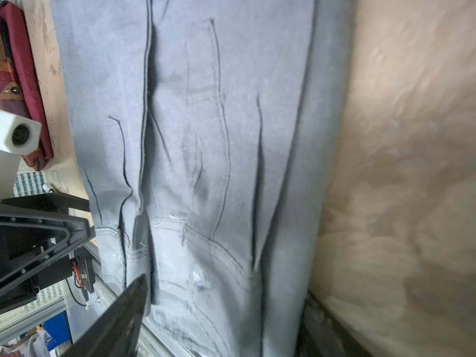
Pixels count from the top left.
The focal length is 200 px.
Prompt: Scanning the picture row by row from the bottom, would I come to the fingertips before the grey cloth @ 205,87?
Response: Yes.

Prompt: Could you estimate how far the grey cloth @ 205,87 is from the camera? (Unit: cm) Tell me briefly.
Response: It's 9.2 cm away.

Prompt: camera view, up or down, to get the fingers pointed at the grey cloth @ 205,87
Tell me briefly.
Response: Up in the wrist-cam view.

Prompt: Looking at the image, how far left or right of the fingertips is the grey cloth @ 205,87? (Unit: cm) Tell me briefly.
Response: Looks like 0.4 cm left.

